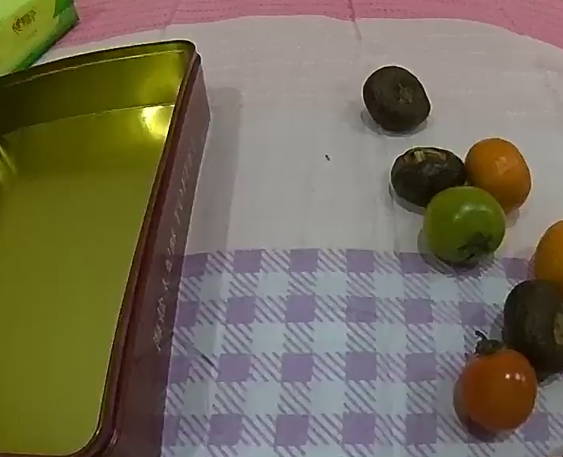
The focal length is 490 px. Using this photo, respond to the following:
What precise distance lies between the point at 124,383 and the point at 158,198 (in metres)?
0.074

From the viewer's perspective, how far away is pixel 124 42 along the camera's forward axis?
0.378m

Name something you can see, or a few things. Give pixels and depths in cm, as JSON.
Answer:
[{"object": "lone dark brown round fruit", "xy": [395, 99], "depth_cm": 26.4}, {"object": "green round fruit", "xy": [464, 224], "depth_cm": 19.4}, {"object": "checked purple-and-white cloth", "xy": [311, 369], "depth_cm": 18.5}, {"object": "small orange citrus", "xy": [500, 173], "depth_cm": 21.3}, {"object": "green tissue pack", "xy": [11, 24], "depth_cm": 34.1}]

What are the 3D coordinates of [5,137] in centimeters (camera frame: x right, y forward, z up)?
(-19.0, 30.0, 7.5)

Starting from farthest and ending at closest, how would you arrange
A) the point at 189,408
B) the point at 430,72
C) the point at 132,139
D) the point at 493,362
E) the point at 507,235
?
the point at 430,72 > the point at 132,139 > the point at 507,235 > the point at 189,408 > the point at 493,362

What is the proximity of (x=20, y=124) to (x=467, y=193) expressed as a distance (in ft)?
0.921

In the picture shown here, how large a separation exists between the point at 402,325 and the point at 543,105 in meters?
0.209

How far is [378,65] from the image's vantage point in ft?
1.065

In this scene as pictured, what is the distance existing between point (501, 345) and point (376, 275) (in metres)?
0.066

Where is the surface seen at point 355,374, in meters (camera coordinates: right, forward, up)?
(0.029, 0.182, -0.056)

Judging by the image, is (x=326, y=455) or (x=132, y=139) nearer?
(x=326, y=455)

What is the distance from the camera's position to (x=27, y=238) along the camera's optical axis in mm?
240

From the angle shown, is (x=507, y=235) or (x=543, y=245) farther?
(x=507, y=235)

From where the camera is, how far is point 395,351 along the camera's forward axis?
0.188 metres

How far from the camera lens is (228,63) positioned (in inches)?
13.12

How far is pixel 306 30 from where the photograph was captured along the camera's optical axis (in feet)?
1.188

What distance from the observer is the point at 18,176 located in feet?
0.893

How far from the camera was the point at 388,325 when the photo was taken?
19.5 cm
